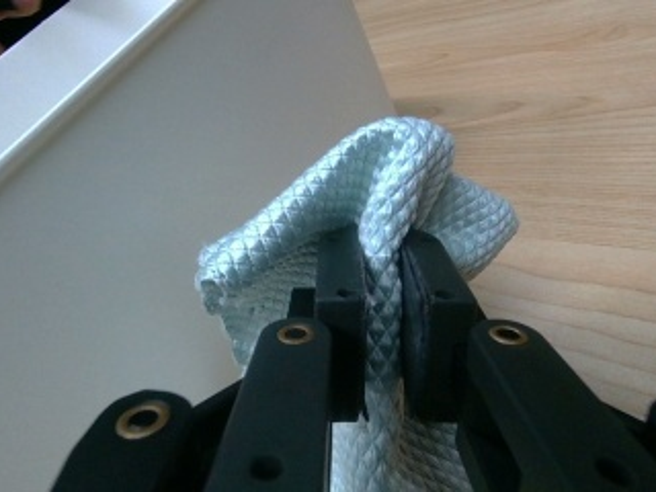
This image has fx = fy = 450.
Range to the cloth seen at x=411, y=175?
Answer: About 10.1 centimetres.
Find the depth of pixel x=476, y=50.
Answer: About 30.6 centimetres.
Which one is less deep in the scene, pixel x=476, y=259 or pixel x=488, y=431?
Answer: Pixel x=488, y=431.
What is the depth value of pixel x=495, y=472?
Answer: About 6.5 centimetres.
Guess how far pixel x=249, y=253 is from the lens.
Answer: About 9.8 centimetres.
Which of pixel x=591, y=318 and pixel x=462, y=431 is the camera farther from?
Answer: Pixel x=591, y=318.
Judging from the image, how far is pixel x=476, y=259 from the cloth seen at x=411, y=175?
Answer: About 3.6 centimetres.
